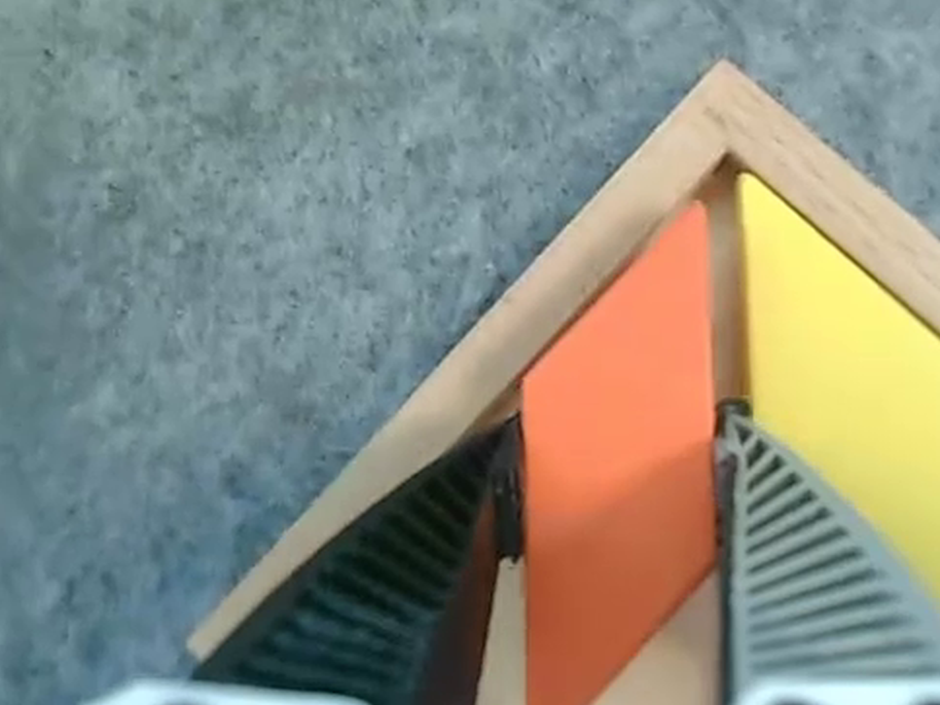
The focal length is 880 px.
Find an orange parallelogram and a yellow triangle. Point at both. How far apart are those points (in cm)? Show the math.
Orange parallelogram: pixel (625, 339), depth ≈ 12.4 cm
Yellow triangle: pixel (917, 456), depth ≈ 12.5 cm
Gap in the image plane ≈ 4.4 cm
Depth gap = 12.5 − 12.4 = 0.1 cm
Distance = √(gap in the image plane² + depth gap²) = √(4.4² + 0.1²) = 4.4 cm
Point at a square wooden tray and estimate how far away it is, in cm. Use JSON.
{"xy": [530, 320], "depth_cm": 13.3}
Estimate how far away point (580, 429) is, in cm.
12.3
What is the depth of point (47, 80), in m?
0.153
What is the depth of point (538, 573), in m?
0.122
